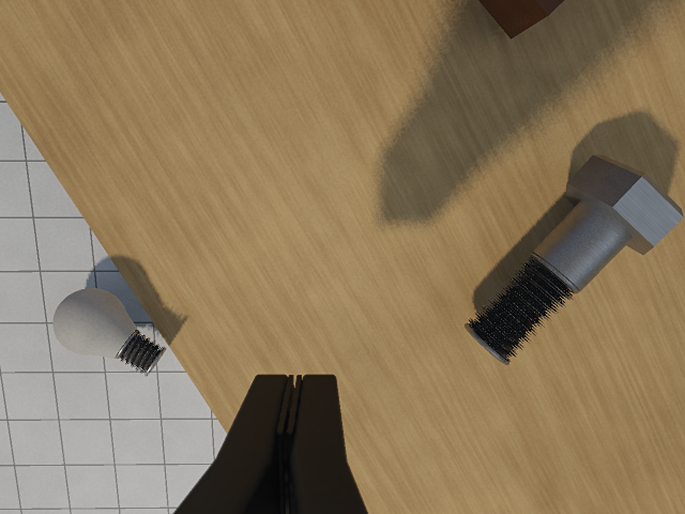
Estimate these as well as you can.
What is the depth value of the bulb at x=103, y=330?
0.164m
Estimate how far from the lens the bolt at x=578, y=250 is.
0.155m
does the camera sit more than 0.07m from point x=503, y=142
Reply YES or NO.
YES
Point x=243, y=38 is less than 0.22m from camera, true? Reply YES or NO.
YES
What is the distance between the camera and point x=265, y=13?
0.163m
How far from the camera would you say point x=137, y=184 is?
0.173m
